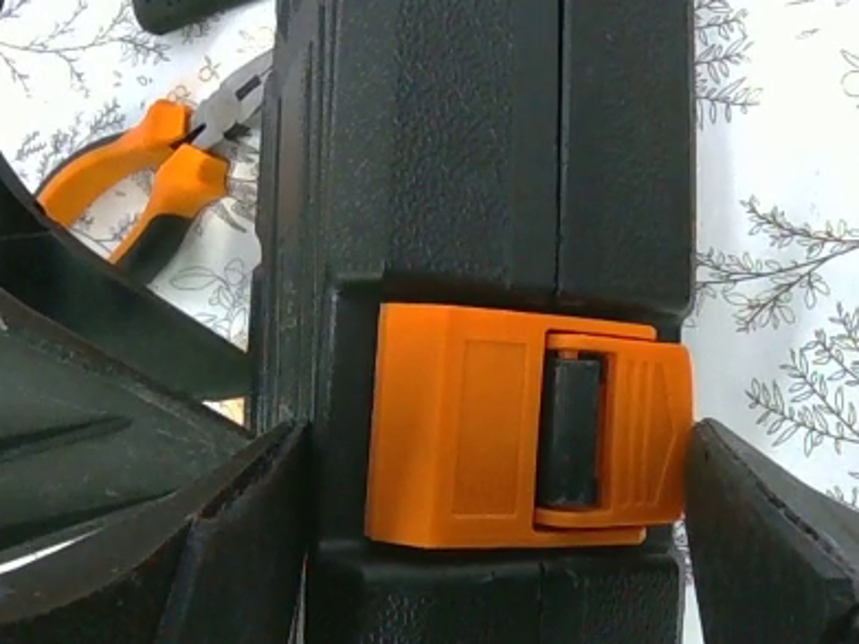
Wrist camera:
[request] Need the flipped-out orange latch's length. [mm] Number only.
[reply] 50
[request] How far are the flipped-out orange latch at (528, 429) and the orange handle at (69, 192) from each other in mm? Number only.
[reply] 263
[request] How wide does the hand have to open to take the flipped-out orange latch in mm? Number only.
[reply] 34
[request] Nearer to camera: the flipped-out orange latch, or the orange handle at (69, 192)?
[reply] flipped-out orange latch
